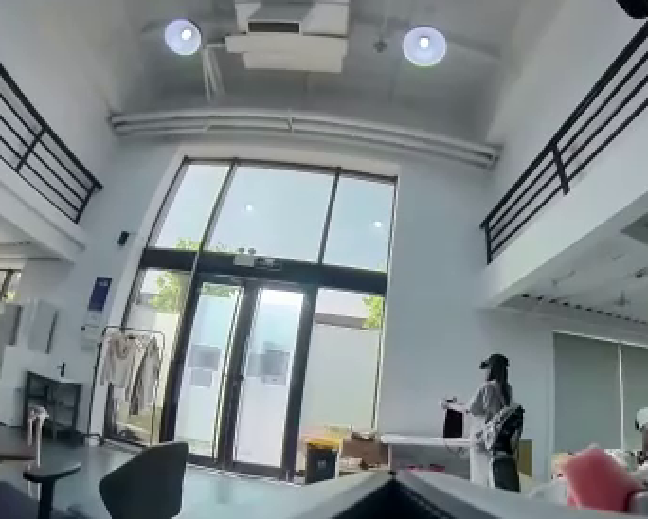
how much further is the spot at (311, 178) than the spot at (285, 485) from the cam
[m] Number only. 1.95
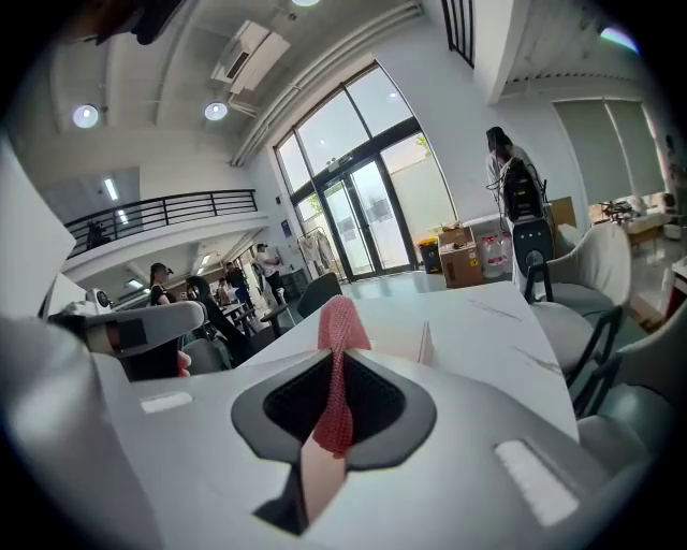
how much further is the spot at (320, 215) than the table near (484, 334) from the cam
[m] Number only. 3.51
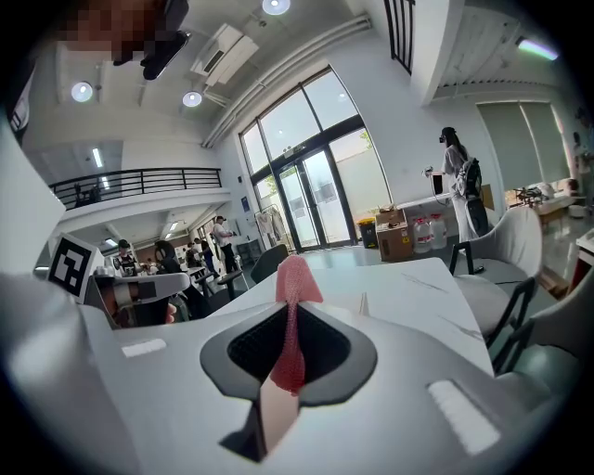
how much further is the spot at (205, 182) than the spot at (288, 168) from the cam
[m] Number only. 0.61
